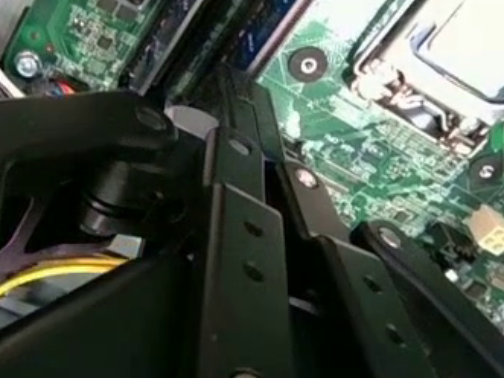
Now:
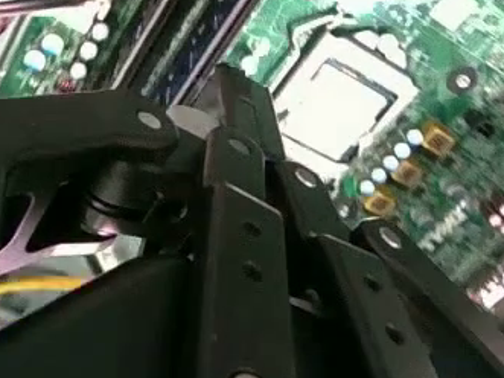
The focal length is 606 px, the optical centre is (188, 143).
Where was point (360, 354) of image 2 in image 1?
on the gripper
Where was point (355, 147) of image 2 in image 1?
out of view
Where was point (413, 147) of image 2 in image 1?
out of view
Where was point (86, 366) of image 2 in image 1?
on the gripper
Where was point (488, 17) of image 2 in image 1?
out of view
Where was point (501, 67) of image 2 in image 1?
out of view
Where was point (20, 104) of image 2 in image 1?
on the gripper
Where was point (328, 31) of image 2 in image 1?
out of view
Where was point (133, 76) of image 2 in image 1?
out of view
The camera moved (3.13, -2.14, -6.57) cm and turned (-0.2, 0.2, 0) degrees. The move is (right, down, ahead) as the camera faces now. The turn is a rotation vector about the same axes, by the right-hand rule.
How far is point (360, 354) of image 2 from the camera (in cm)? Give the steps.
In image 1: it moves with the camera, so can't triangulate
Estimated depth: about 8.1 cm
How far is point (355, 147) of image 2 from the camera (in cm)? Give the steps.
In image 1: out of view, so can't triangulate
Estimated depth: about 24.7 cm
